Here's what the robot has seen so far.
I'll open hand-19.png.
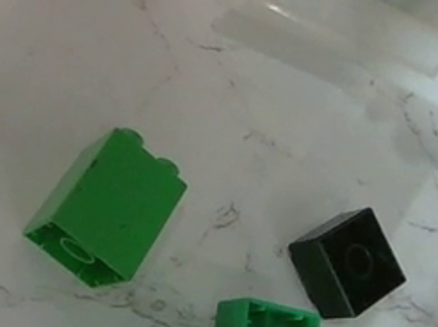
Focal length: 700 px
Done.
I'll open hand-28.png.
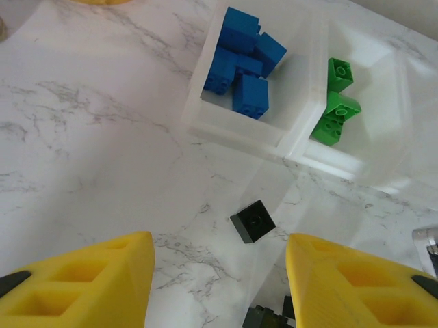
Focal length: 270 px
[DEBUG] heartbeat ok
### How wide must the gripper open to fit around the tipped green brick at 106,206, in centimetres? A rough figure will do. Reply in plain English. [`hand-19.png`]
I'd say 3 centimeters.

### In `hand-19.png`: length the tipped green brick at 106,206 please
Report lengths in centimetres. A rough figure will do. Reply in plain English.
I'd put the tipped green brick at 106,206 at 5 centimeters.

